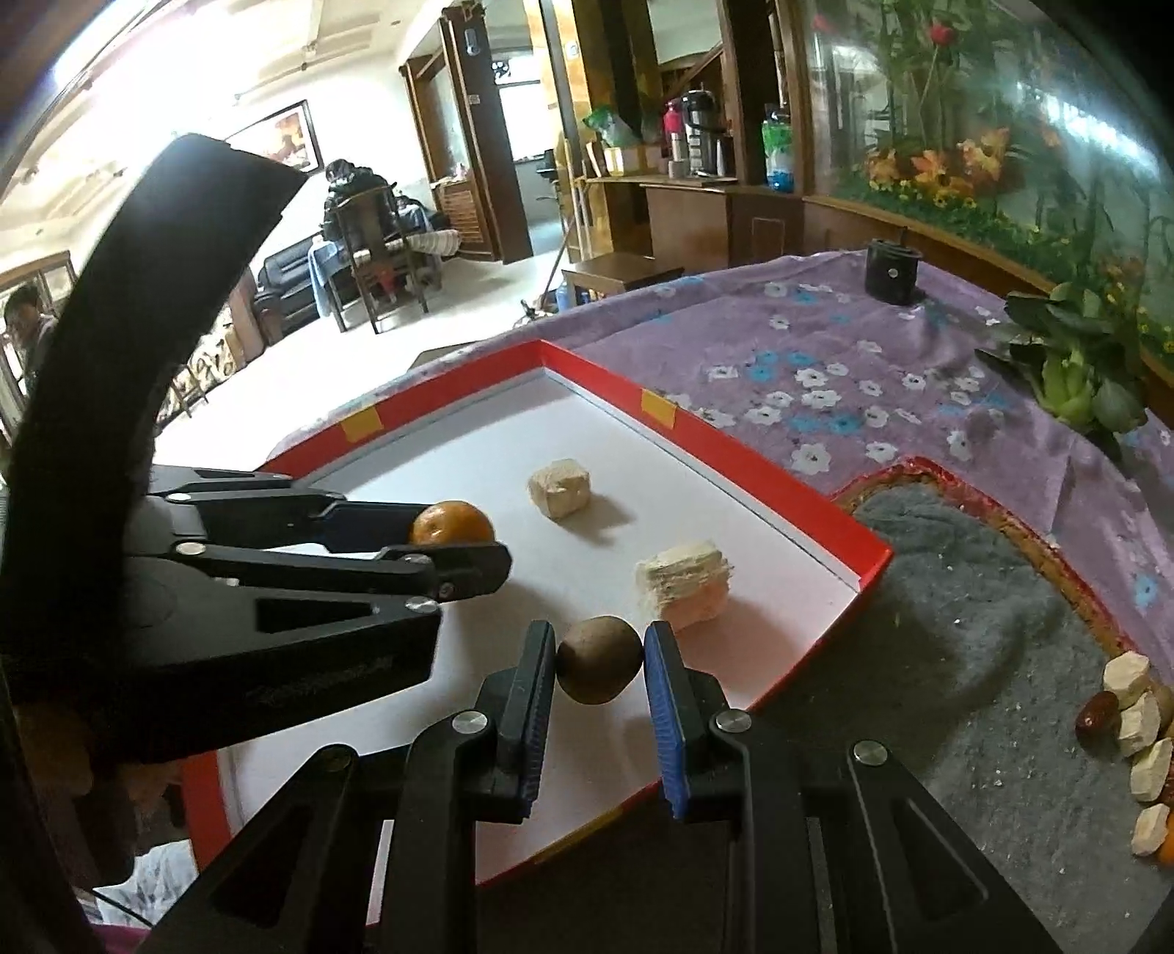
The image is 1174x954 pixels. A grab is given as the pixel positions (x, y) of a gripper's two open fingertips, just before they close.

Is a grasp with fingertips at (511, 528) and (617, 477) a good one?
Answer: Yes

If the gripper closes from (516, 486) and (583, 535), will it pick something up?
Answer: Yes

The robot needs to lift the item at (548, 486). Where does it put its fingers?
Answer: [[519, 522], [602, 474]]

